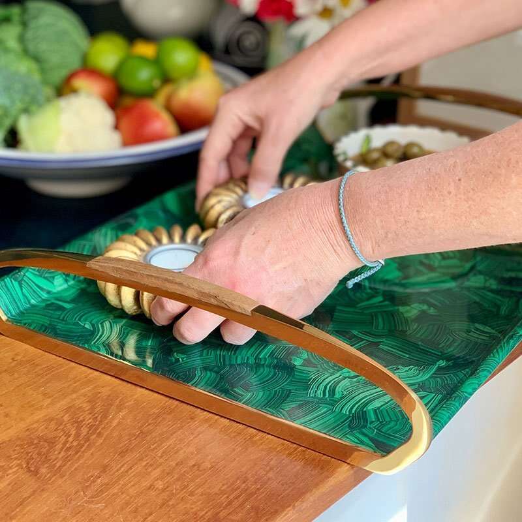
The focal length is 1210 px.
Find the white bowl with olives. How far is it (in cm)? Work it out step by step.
Pixel: (392, 145)
Opposite edges: (335, 152), (466, 136)
Size in pixels = √((466 − 335)² + (152 − 136)²) = 132 px
True size ≈ 12.7 cm
Distance from the camera = focal length × true size ÷ size in pixels = 1210 × 12.7 ÷ 132 = 116.4 cm
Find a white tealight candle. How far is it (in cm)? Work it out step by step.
Pixel: (173, 256)
Opposite edges: (145, 260), (200, 251)
Size in pixels = √((200 − 145)² + (260 − 251)²) = 56 px
True size ≈ 4.5 cm
Distance from the camera = focal length × true size ÷ size in pixels = 1210 × 4.5 ÷ 56 = 97.2 cm
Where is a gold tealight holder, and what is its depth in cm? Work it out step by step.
Pixel: (154, 255)
Opposite edges: (106, 298), (196, 224)
Size in pixels = √((196 − 106)² + (298 − 224)²) = 117 px
True size ≈ 9.4 cm
Distance from the camera = focal length × true size ÷ size in pixels = 1210 × 9.4 ÷ 117 = 97.2 cm
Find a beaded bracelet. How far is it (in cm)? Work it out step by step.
Pixel: (350, 238)
Opposite edges: (342, 177), (365, 278)
Size in pixels = √((365 − 342)² + (278 − 177)²) = 104 px
True size ≈ 7.6 cm
Distance from the camera = focal length × true size ÷ size in pixels = 1210 × 7.6 ÷ 104 = 88.4 cm
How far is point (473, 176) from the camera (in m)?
0.81
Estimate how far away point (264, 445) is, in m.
0.81
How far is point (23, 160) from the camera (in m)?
1.09
